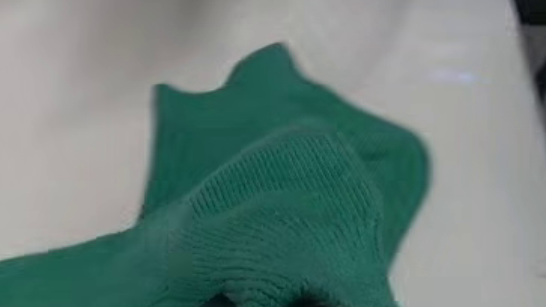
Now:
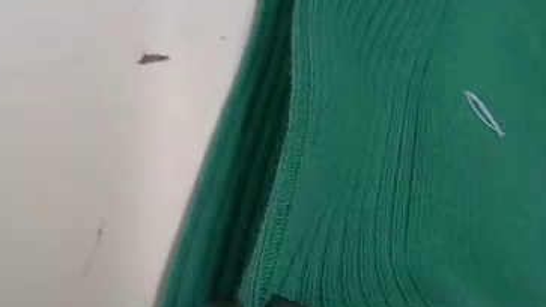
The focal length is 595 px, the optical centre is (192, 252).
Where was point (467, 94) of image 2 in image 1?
hidden
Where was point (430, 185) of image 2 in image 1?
out of view
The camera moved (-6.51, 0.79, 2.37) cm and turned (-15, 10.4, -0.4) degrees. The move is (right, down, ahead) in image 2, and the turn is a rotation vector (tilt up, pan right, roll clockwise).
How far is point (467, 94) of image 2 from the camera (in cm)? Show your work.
Match in image 1: hidden, so can't triangulate
Estimated depth ≈ 13.2 cm
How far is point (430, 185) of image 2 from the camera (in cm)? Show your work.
Match in image 1: out of view, so can't triangulate
Estimated depth ≈ 12.2 cm
